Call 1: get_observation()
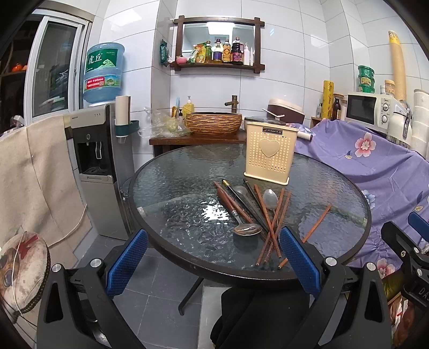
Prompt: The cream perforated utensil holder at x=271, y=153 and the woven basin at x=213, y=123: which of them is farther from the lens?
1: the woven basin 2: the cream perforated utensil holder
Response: 1

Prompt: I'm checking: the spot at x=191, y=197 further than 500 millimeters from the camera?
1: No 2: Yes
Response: 1

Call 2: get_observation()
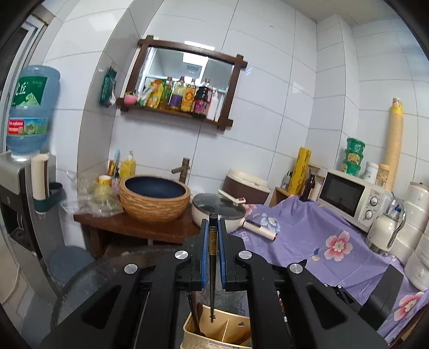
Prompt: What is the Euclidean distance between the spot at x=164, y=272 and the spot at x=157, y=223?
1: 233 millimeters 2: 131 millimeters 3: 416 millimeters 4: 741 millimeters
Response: 4

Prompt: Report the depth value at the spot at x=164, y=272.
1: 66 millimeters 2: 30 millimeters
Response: 1

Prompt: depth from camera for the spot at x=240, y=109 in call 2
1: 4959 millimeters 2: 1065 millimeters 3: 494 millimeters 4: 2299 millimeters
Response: 2

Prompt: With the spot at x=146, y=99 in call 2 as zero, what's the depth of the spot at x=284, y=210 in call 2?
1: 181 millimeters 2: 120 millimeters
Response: 1

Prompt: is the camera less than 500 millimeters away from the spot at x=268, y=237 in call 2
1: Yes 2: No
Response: 2

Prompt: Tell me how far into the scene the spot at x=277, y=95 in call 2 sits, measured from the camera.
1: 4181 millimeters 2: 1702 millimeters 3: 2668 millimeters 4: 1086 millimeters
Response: 4

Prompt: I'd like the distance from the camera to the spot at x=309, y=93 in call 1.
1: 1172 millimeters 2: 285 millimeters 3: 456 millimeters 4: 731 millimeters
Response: 1

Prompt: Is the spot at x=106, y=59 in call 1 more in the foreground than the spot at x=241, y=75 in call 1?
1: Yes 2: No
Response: 1

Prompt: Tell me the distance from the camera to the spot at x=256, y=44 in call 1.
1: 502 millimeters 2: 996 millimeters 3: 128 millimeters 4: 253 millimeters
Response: 2

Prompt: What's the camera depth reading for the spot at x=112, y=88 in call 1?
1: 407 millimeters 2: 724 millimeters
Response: 2

